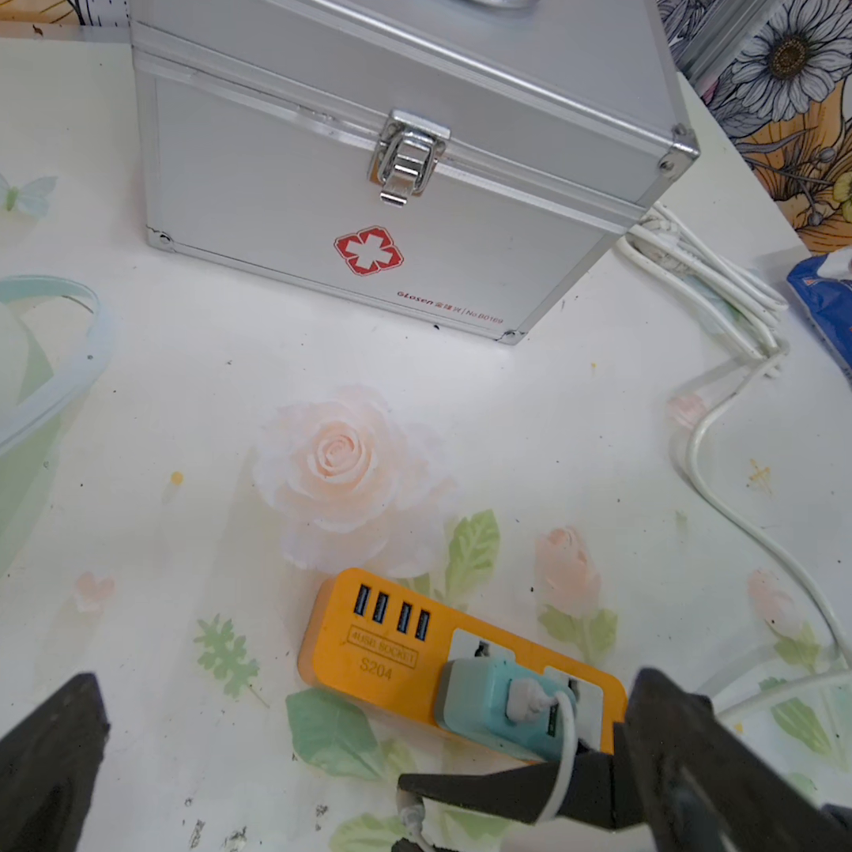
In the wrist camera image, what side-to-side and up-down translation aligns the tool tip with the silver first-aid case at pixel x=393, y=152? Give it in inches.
Right: 0.4 inches and up: 2.9 inches

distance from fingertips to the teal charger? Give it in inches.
5.4 inches

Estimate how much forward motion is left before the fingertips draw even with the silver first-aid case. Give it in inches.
8.2 inches

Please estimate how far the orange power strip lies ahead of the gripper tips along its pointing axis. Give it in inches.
4.3 inches

